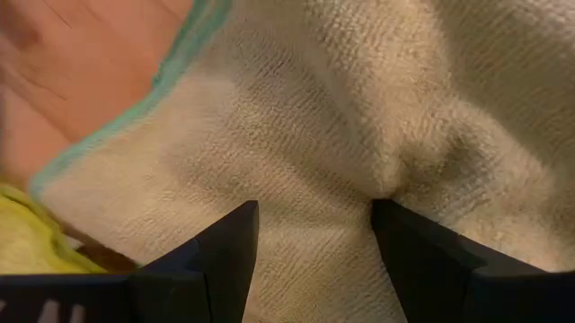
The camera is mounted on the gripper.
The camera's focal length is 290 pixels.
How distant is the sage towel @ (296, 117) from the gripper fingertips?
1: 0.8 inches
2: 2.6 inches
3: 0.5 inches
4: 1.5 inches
4
